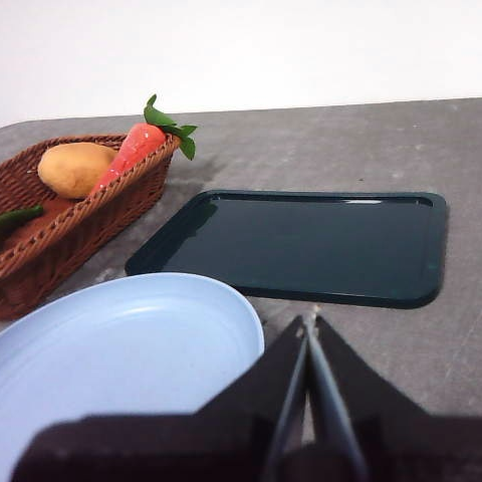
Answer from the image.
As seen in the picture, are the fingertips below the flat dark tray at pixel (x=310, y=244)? Yes.
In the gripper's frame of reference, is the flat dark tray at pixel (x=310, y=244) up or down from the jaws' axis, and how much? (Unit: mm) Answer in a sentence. Go 74 millimeters down.
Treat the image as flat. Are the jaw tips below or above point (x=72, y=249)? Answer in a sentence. In the image, the jaw tips are below point (x=72, y=249).
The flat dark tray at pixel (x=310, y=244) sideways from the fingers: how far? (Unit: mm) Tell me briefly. Maybe 3 millimeters right.
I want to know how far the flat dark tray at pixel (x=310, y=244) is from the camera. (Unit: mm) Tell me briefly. About 394 millimeters from the camera.
